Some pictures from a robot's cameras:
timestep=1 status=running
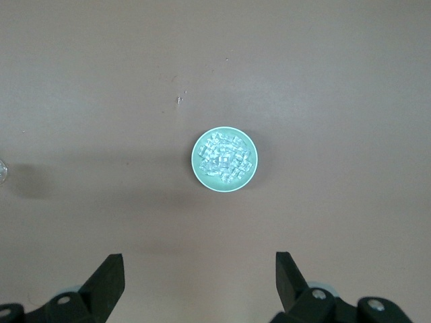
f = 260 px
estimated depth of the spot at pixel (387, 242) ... 59.8 cm.
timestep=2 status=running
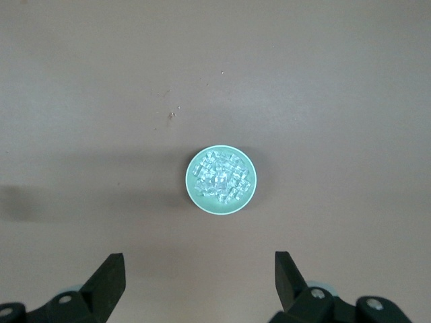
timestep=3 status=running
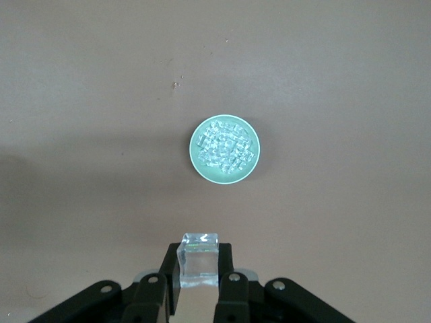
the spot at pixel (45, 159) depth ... 56.2 cm.
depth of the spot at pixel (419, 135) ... 52.7 cm.
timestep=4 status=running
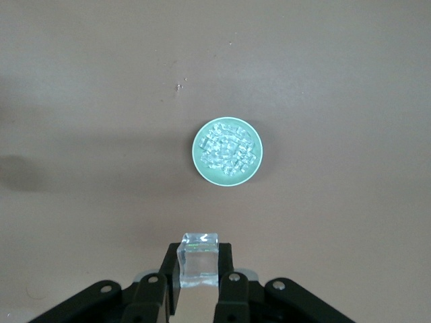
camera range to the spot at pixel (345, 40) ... 49.5 cm.
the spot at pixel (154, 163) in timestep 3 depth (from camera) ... 55.6 cm.
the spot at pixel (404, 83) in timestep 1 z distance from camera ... 54.2 cm.
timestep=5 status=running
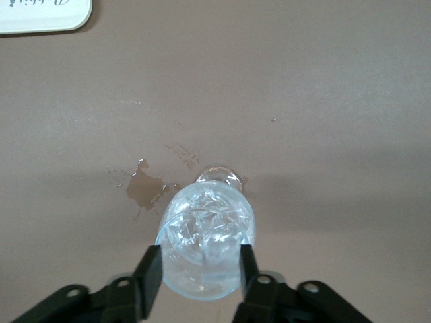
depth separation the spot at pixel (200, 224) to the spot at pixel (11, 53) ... 17.1 cm.
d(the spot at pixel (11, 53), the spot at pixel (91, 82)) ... 11.9 cm.
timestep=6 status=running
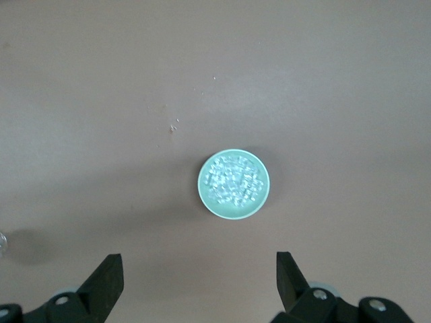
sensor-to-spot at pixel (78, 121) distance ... 52.2 cm.
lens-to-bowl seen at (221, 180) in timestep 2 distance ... 51.7 cm.
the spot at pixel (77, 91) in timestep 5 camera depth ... 35.9 cm.
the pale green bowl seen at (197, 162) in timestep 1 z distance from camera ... 54.4 cm.
